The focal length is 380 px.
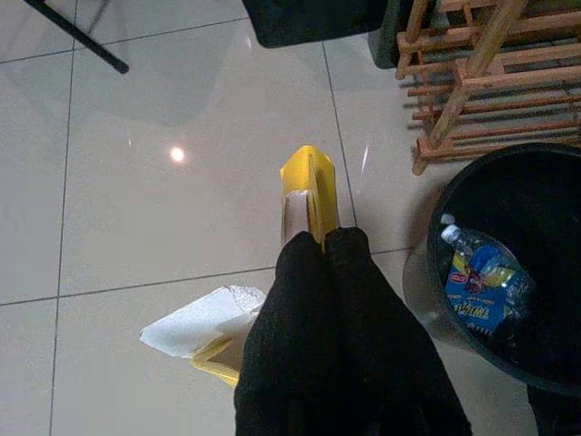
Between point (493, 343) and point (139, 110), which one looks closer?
point (493, 343)

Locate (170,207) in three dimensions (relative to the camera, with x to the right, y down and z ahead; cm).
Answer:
(-24.4, -2.1, 76.7)

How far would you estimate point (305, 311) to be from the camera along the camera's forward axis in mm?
64

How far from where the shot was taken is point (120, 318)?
73.3 cm

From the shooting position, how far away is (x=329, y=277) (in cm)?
7.7

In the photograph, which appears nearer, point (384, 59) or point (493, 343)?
point (493, 343)

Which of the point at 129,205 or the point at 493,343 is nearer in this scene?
the point at 493,343

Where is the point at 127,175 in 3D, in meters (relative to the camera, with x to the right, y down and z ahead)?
(-0.344, -0.089, 0.797)

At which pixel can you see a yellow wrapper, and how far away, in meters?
(308, 187), 0.126 meters

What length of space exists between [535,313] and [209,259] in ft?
1.836

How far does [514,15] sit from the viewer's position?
34.9 centimetres

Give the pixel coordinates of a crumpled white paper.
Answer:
(200, 319)

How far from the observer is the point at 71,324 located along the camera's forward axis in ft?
2.448

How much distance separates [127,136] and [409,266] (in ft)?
2.094

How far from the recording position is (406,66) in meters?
0.714

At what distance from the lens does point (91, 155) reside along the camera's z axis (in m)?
0.821

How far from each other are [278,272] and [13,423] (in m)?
0.910

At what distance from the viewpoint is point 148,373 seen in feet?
2.305

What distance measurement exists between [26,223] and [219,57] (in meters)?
0.548
